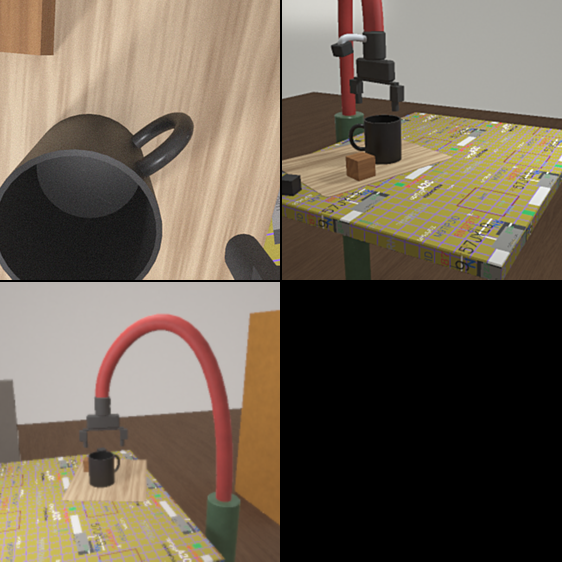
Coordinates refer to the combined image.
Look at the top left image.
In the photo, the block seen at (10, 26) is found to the left of the gripper.
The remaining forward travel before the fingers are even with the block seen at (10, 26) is 7.7 centimetres.
